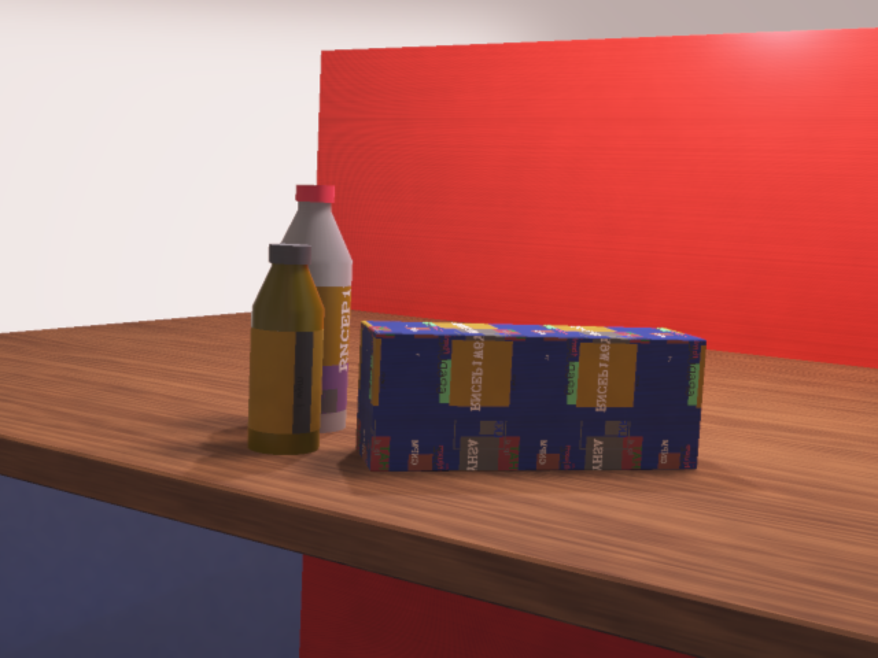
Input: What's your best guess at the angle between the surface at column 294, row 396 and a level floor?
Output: 90 degrees
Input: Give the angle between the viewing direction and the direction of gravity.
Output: 84 degrees
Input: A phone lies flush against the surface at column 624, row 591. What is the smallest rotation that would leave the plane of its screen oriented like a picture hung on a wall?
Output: 1 degree
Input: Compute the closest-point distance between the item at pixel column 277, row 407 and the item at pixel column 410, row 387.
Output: 1 inch
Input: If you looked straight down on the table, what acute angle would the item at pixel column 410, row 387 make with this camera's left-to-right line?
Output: 13 degrees
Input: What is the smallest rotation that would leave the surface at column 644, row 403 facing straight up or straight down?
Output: 90 degrees
